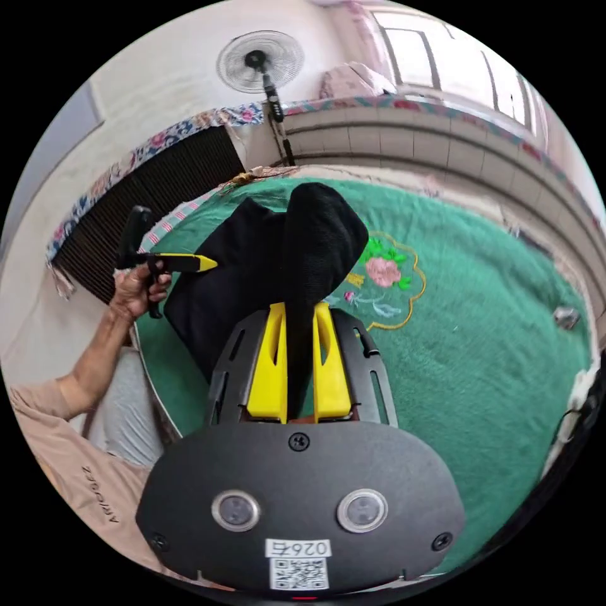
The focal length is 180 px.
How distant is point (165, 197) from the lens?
0.795 meters

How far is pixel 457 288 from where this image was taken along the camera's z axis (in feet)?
0.868

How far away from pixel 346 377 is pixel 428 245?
40.7cm

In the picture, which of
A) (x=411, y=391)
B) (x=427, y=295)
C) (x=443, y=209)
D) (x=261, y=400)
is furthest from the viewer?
(x=443, y=209)

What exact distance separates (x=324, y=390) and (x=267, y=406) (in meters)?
0.023

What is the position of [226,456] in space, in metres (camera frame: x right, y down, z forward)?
(-0.024, 0.045, 0.039)

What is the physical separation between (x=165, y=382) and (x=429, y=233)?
2.267ft

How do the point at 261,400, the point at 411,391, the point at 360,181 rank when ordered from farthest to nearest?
the point at 360,181 → the point at 411,391 → the point at 261,400

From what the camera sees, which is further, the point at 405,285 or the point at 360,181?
the point at 360,181

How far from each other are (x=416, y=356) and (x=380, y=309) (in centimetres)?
9.9

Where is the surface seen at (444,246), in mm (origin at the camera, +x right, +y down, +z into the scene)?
(318, -139, 321)

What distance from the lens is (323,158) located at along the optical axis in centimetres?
123.3

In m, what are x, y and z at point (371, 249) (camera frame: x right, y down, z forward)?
(0.144, -0.128, 0.365)

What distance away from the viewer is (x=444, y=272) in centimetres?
29.0

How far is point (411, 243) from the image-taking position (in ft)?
1.133

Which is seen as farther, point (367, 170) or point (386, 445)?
point (367, 170)

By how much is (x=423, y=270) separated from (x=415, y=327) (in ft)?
0.421

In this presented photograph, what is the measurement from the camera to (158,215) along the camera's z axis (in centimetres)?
81.4

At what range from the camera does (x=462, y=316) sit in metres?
0.238

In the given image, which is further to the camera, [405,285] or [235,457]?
[405,285]

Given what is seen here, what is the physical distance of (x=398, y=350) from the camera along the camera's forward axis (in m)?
0.247

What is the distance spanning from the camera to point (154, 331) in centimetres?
37.4

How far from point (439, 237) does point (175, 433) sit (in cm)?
71.4
